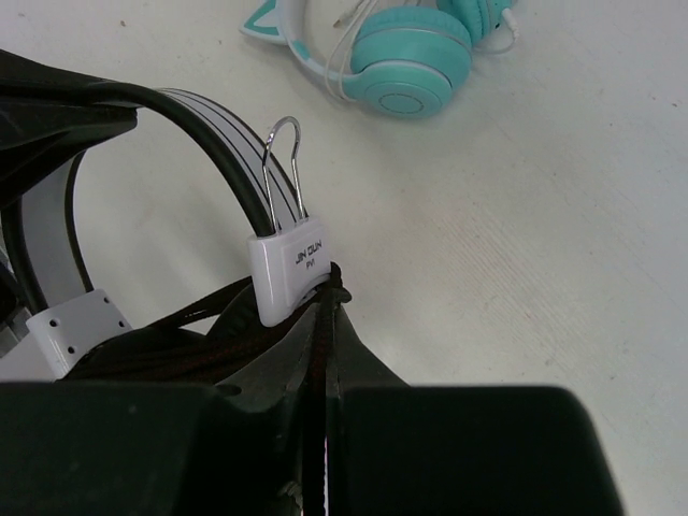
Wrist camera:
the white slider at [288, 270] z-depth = 0.161 meters
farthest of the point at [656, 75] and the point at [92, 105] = the point at [656, 75]
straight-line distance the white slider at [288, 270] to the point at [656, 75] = 0.335 meters
